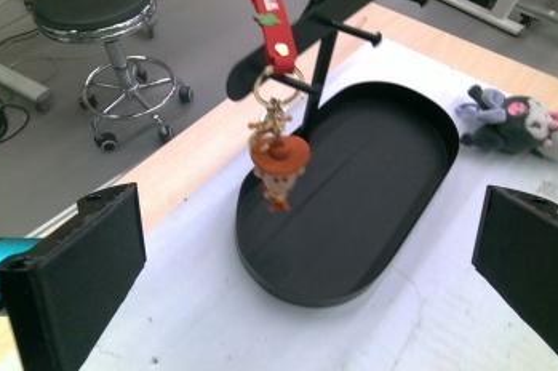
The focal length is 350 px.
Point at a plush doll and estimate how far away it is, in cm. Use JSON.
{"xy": [514, 117], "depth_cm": 38.0}
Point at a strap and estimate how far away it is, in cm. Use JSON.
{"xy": [274, 40], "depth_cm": 19.3}
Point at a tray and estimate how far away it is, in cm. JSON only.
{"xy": [317, 250], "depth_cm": 33.0}
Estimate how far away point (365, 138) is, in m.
0.415
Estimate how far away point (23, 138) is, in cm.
121.0
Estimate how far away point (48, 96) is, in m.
1.258
